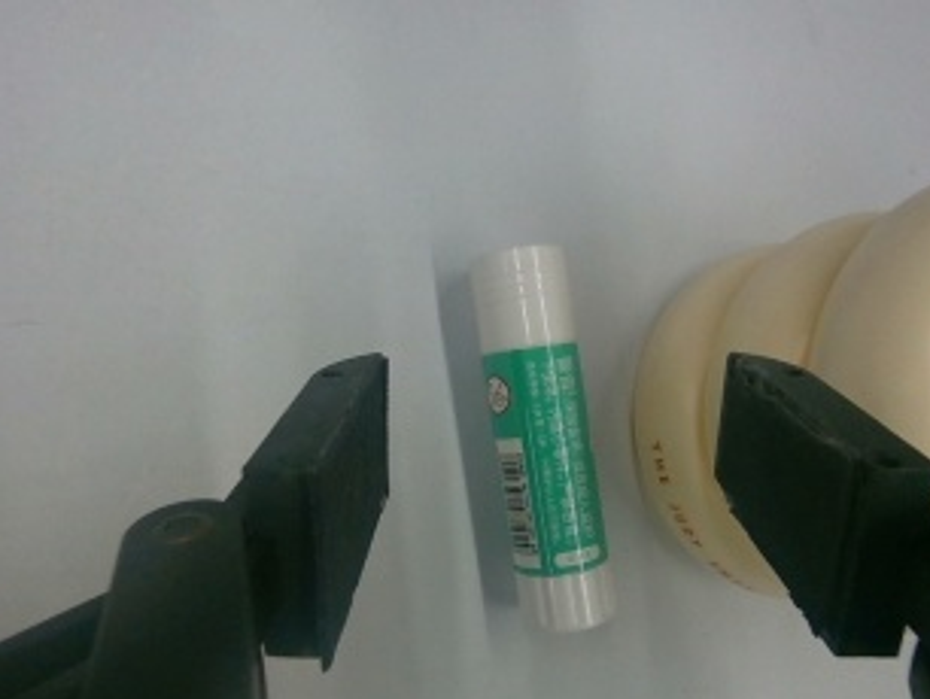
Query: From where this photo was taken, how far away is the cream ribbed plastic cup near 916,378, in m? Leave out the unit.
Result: 0.112
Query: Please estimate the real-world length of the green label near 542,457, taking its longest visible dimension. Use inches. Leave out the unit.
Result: 2.2
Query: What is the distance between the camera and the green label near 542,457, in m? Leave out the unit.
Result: 0.162
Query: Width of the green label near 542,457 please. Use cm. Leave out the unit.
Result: 2.2
